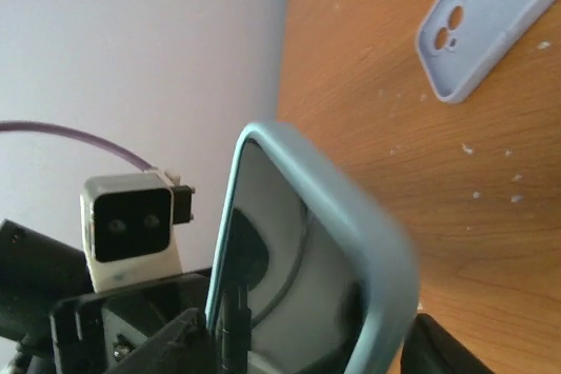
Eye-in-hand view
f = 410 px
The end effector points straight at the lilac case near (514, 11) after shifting 11.8 centimeters right and 5.4 centimeters up.
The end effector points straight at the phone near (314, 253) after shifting 0.1 centimeters right and 1.6 centimeters up.
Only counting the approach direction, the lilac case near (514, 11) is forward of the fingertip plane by 18.9 centimeters.
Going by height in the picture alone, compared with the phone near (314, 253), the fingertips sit lower.
